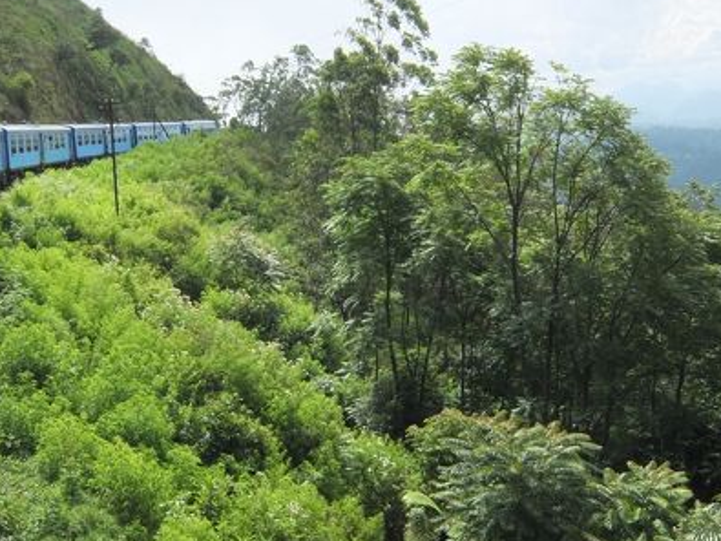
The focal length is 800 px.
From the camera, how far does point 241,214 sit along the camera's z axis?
1329 inches

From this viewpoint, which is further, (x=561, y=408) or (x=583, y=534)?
(x=561, y=408)

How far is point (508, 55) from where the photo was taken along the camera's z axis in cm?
1785

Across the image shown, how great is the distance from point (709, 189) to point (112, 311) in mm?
16341

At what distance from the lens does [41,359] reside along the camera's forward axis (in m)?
12.4

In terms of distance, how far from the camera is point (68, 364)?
41.2ft

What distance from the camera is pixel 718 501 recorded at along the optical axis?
506 inches

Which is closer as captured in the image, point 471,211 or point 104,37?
point 471,211

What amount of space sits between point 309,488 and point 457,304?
8735 mm

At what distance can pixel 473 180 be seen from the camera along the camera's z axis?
754 inches

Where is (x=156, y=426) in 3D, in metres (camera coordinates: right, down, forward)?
(-3.10, 2.36, 11.94)

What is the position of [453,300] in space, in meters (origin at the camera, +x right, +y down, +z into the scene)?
(2.31, 0.75, 20.34)

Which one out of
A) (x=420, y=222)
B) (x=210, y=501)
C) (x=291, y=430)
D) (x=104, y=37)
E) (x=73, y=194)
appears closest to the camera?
(x=210, y=501)

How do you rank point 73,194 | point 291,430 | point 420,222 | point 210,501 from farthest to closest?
point 73,194 > point 420,222 > point 291,430 > point 210,501

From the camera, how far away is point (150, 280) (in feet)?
62.7

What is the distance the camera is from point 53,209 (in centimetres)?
2094

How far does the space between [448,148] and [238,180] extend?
20350 mm

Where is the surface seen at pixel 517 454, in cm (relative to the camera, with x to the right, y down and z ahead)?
(247, 291, 1298)

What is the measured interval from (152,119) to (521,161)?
54.7m

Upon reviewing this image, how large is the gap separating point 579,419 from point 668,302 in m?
3.39

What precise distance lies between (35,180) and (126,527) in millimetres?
16919

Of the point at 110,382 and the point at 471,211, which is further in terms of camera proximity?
the point at 471,211

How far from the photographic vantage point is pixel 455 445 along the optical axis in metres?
14.4
